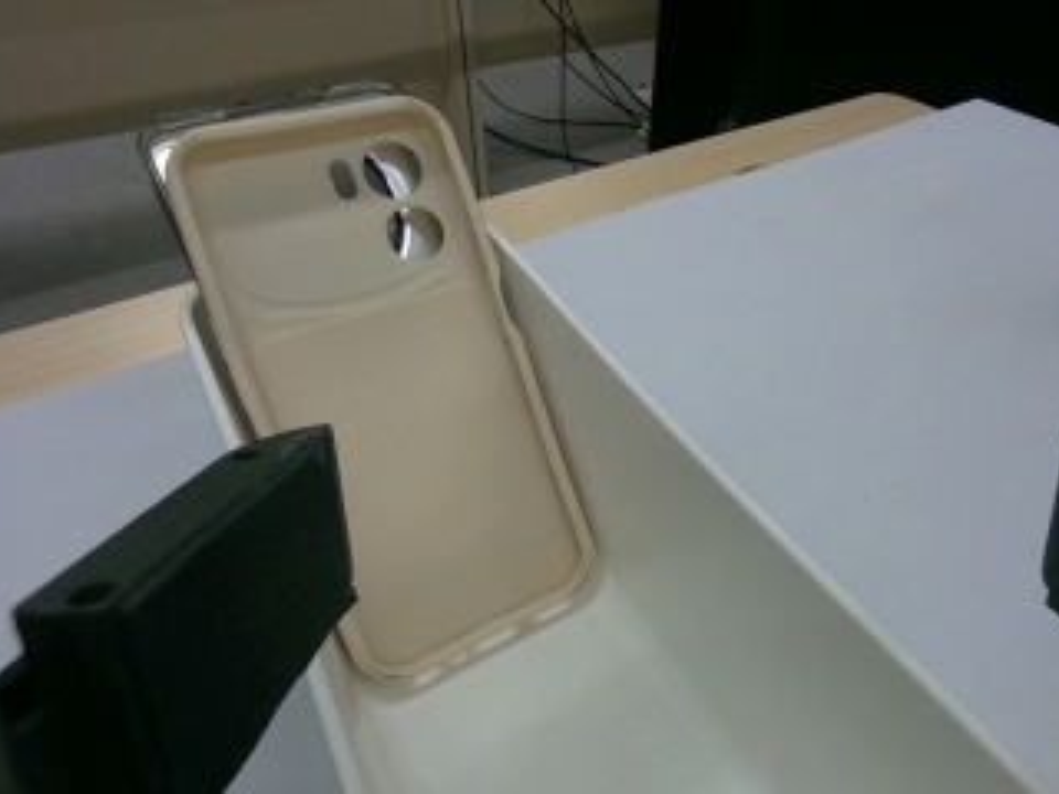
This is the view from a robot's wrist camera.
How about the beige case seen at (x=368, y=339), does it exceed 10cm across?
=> No
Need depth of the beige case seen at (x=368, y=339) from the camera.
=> 22.1cm
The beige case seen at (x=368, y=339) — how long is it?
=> 17.3cm
